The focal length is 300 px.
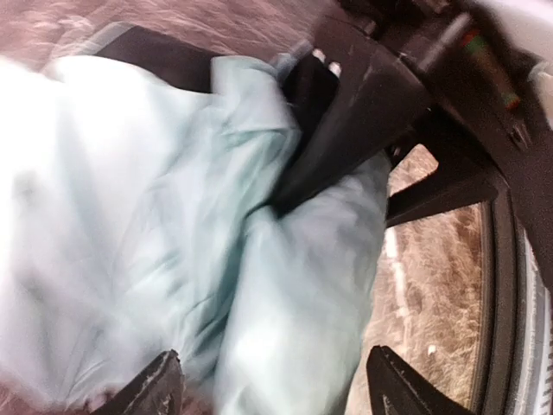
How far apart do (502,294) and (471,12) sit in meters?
0.19

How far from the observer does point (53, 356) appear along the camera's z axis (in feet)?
0.33

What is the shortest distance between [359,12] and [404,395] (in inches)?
4.63

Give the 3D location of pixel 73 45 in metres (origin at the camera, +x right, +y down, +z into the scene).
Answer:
(-0.158, -0.132, 0.178)

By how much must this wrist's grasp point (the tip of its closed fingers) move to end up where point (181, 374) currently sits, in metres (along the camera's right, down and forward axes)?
(-0.034, 0.007, 0.001)

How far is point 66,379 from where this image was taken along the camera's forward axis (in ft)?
0.33

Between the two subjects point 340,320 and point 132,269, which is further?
point 132,269

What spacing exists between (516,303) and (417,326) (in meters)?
0.10

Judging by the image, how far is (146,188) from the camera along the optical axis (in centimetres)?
13.2

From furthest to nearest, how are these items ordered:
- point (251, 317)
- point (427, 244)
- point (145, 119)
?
point (427, 244) → point (145, 119) → point (251, 317)

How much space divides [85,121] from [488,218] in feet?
0.89

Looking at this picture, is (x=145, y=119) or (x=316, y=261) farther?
(x=145, y=119)

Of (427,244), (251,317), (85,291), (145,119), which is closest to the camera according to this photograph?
(251,317)

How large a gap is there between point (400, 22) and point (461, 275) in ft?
0.52

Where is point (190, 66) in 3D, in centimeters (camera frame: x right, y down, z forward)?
(-5.4, -9.7, 18.1)

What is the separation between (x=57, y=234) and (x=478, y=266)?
9.80 inches

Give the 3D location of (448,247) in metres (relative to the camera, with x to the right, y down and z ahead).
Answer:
(0.114, 0.025, 0.164)

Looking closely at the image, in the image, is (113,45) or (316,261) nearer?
(316,261)

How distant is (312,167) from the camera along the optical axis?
8.7 cm

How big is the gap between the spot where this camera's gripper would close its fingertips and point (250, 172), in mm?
67

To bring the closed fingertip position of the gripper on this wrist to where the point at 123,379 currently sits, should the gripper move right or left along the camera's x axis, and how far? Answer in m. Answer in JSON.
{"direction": "left", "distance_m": 0.069}

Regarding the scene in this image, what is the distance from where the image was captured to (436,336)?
14.5 cm

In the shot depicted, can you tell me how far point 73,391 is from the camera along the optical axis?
3.97 inches

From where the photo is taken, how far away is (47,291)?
4.28 inches

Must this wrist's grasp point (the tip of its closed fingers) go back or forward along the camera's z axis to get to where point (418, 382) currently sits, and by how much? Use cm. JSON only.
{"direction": "back", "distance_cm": 2.9}

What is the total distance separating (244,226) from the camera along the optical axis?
9.8cm

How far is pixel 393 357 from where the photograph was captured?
7.8 cm
